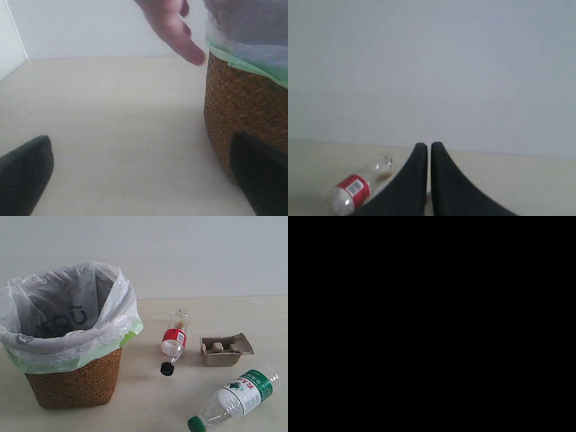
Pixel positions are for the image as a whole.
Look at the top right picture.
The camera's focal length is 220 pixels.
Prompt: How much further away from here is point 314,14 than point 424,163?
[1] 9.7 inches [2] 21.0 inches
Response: [2] 21.0 inches

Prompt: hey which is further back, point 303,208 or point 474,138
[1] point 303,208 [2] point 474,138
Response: [2] point 474,138

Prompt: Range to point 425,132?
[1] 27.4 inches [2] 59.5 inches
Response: [1] 27.4 inches

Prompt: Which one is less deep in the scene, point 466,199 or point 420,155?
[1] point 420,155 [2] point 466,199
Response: [2] point 466,199

